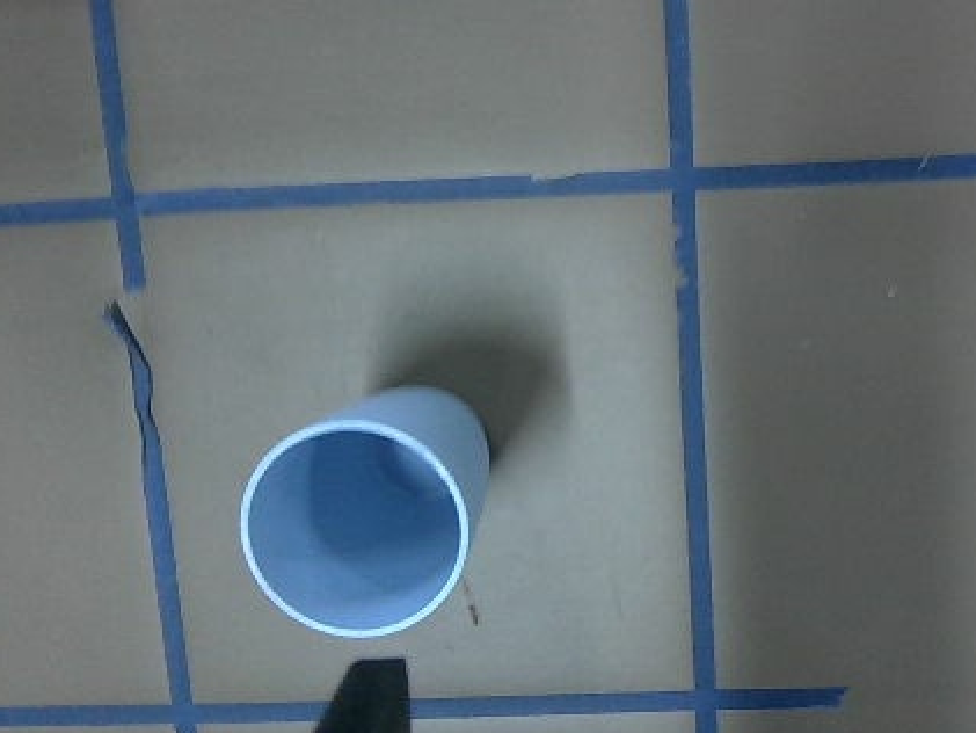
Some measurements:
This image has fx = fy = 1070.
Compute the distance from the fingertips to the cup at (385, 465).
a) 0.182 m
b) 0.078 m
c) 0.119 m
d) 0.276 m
d
